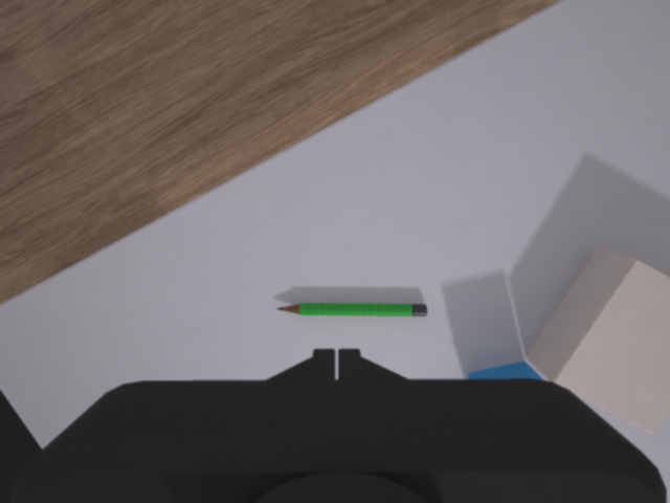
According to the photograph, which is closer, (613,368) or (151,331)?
(613,368)

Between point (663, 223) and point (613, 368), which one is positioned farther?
point (663, 223)

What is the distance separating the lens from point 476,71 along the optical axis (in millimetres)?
256

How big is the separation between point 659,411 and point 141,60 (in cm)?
129.9

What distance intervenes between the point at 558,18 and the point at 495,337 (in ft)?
0.720

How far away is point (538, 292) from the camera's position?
28.0 centimetres

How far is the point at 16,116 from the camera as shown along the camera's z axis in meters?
1.124

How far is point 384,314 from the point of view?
277 mm

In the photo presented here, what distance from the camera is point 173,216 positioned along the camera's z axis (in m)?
0.278

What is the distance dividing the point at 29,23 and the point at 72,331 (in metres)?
1.238

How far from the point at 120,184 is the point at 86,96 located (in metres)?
0.261

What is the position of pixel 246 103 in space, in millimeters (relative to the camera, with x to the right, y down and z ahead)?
(-253, -423, 1099)

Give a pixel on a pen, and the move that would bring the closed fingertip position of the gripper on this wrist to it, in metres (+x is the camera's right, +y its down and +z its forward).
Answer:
(357, 309), offset (0.015, -0.005, 0.120)

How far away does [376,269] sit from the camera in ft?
0.920

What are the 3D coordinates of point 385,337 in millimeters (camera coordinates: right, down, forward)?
(38, 65, 289)

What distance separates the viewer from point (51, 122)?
112.4 cm

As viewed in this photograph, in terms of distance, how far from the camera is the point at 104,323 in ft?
0.964
